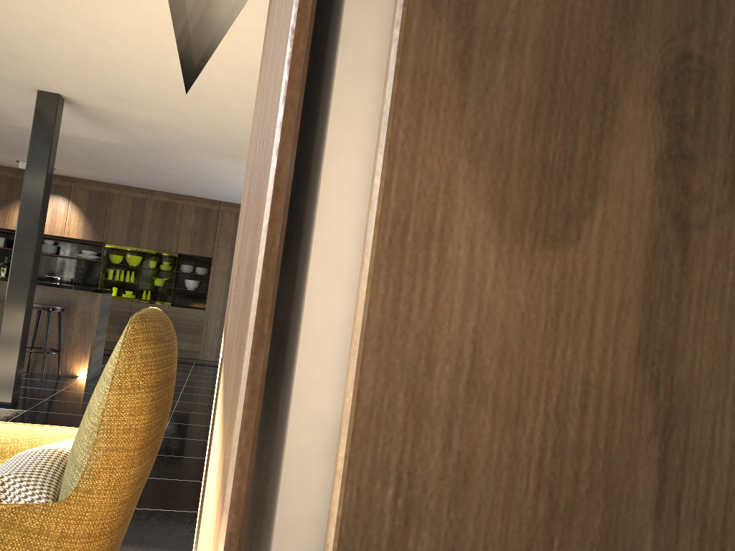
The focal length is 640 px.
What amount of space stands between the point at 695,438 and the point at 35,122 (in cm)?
605

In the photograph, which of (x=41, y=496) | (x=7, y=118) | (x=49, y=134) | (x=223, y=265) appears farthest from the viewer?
(x=223, y=265)

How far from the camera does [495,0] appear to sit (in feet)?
1.32

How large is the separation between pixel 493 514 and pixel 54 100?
603 cm

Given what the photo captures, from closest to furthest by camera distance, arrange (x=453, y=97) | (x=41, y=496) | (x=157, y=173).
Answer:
(x=453, y=97), (x=41, y=496), (x=157, y=173)

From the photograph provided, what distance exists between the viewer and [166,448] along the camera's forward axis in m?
4.63

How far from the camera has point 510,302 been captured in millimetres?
401

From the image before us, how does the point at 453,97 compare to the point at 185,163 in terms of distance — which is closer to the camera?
the point at 453,97

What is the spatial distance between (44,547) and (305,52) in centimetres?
134

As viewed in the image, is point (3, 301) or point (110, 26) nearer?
point (110, 26)

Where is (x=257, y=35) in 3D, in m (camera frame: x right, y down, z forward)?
(-0.65, -1.46, 3.74)

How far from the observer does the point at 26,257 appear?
17.7 ft

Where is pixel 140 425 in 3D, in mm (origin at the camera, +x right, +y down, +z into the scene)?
(-521, 325, 1459)

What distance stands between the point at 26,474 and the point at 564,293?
60.5 inches

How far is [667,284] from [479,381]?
0.15m

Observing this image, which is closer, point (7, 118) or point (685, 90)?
point (685, 90)

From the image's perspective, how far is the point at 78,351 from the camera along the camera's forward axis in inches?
289

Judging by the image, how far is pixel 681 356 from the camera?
1.40 feet

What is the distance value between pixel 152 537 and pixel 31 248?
343cm

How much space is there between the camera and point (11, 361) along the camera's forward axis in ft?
17.6

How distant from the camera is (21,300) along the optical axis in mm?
5389

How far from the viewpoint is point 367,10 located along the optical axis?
0.41 m

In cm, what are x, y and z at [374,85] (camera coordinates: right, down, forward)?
(0, -13, 41)
